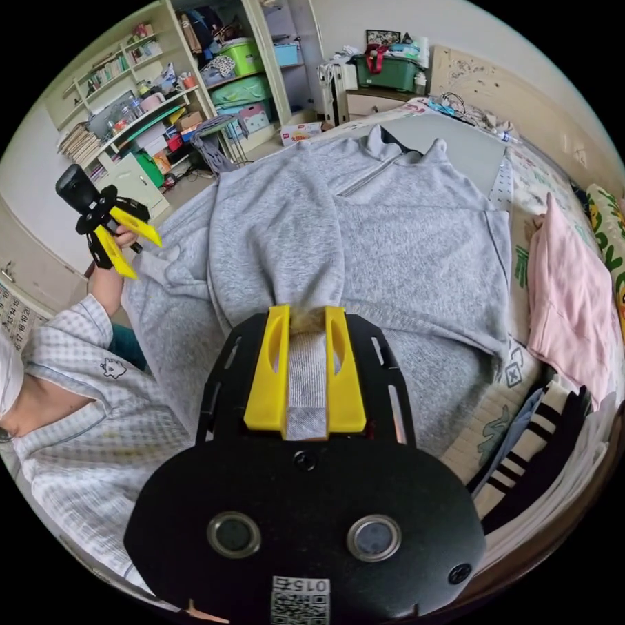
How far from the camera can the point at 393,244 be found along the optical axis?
0.25 m

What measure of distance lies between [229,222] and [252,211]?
0.149ft

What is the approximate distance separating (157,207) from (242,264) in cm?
222.4

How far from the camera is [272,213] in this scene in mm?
296

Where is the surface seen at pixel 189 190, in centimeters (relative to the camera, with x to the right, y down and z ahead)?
(-130.8, -130.5, 157.4)

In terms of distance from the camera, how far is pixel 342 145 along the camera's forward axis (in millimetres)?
404

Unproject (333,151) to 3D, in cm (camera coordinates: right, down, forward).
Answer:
(6.0, -42.1, 40.5)

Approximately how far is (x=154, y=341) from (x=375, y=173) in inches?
20.75

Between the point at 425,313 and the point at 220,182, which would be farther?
the point at 220,182

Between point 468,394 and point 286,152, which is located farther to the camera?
point 286,152

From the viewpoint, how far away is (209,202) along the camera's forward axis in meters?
0.40

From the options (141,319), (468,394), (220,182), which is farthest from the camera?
(220,182)

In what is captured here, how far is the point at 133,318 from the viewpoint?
0.28 metres

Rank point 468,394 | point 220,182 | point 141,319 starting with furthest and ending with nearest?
point 220,182
point 141,319
point 468,394

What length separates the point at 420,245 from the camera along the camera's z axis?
0.25 metres

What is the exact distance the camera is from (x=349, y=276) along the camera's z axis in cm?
24.0

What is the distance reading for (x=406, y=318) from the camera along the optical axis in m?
0.21

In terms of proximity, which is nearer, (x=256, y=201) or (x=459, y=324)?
(x=459, y=324)

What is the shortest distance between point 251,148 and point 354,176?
7.444 feet

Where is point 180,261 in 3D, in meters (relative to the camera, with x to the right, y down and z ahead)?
(-0.227, -0.087, 0.281)

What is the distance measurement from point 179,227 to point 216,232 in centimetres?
19.6

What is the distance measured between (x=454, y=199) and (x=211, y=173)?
2.24 meters

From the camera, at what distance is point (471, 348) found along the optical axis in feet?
0.65
